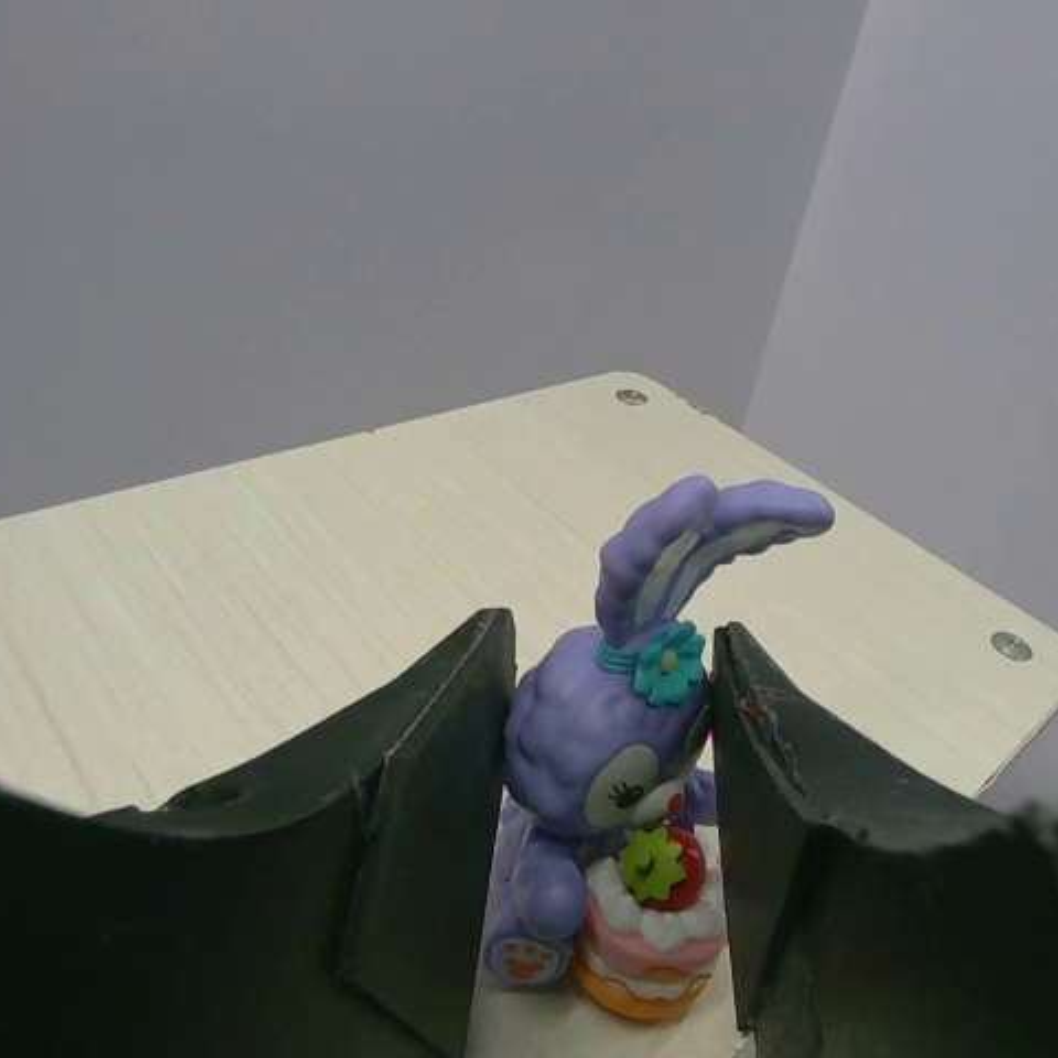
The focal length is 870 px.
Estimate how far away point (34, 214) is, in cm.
35.4
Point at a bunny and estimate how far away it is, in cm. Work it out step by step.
Location: (611, 715)
Opposite edges: (520, 682), (699, 752)
Apparent size = sqrt((699 - 520)^2 + (752 - 682)^2) = 192 px
Physical size ≈ 2.9 cm
Depth = focal length * physical size / apparent size = 870 * 2.9 / 192 = 13.1 cm
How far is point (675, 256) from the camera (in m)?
0.618
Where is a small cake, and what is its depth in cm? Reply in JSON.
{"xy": [651, 942], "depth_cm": 12.6}
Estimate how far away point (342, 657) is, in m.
0.193
